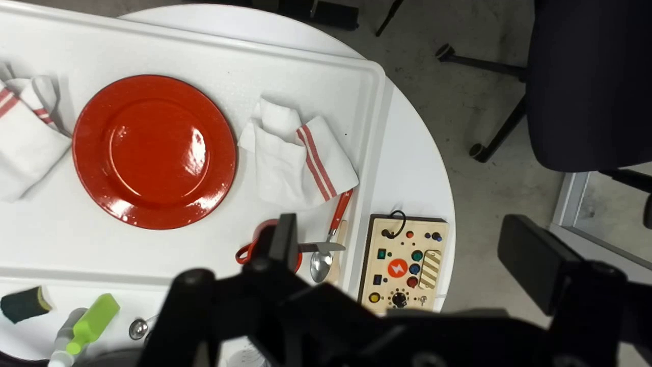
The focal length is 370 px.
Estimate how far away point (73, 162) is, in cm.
61.5
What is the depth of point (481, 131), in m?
1.422
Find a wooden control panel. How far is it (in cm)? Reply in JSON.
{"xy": [402, 247], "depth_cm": 68.7}
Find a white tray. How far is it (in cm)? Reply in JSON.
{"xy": [326, 77], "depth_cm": 63.4}
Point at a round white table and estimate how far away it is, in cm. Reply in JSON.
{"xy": [414, 168], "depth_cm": 68.8}
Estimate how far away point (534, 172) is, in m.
1.491
